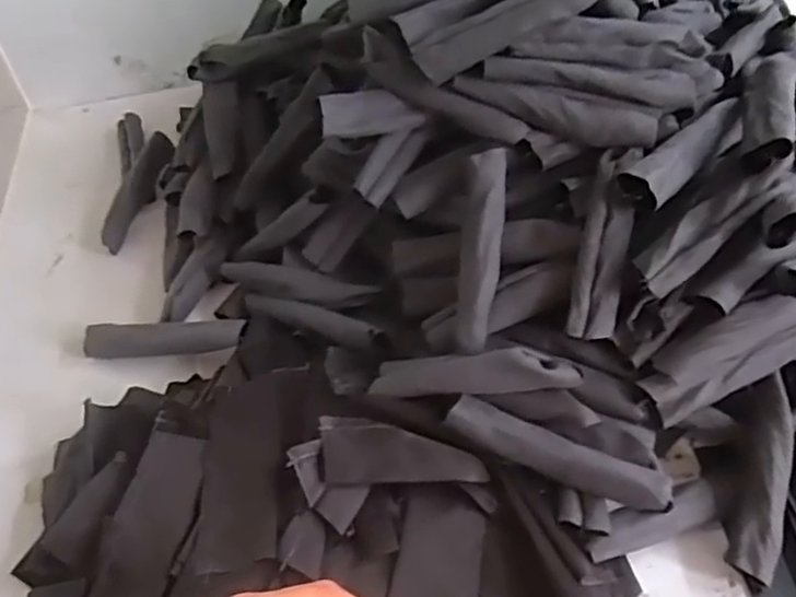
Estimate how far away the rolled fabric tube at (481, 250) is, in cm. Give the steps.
Endpoints: (490, 149), (470, 353)
Real size ≈ 15.1 cm
Size in pixels = √((490 - 470)² + (353 - 149)²) = 205 px
Focal length ≈ 710 px
Distance = focal length × real size / size in pixels = 710 × 15.1 / 205 = 52.3 cm
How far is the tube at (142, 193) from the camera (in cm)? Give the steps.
Endpoints: (166, 135), (108, 250)
Real size ≈ 13.5 cm
Size in pixels = √((166 - 108)² + (250 - 135)²) = 129 px
Distance = focal length × real size / size in pixels = 710 × 13.5 / 129 = 74.3 cm
